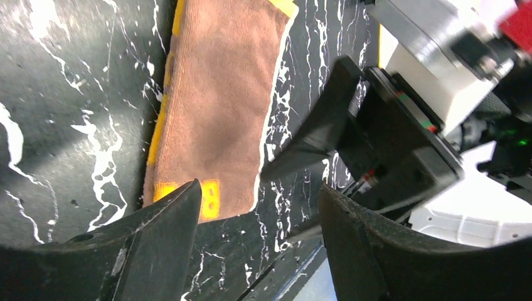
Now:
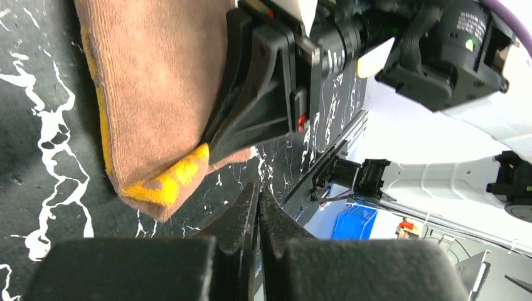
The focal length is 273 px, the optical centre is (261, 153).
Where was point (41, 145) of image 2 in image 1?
[94, 177]
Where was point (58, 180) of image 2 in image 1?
[103, 206]
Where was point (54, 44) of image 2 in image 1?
[112, 101]
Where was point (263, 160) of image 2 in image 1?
[280, 194]
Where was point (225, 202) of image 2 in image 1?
[242, 231]
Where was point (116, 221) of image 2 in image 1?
hidden
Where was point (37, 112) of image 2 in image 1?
[94, 152]
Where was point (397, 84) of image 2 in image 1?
moved
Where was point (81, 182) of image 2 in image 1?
[120, 208]
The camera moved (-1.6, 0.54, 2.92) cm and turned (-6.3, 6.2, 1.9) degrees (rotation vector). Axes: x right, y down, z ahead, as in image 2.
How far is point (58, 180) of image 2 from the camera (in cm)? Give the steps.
In image 1: (103, 206)
Lens distortion: small
Corrected for the turn = (103, 206) rotated by (6.3, -6.2, -1.9) degrees = (65, 184)
Disparity in x = 65 - 58 = 7 px, too small to triangulate
Depth by eye: about 15.7 cm
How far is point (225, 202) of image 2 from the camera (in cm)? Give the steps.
In image 1: (242, 231)
Lens distortion: small
Corrected for the turn = (242, 231) rotated by (6.3, -6.2, -1.9) degrees = (215, 201)
Disparity in x = 215 - 225 = -10 px
Pixels from centre = 215 - 261 = -46 px
Depth = (focal length * move right - pixels from centre * move ahead) / disparity = (273 * (-1.6) - (-46) * 2.92) / (-10) = (-436.8 - (-134.32)) / (-10) = -302.48 / (-10) = 30.2 cm
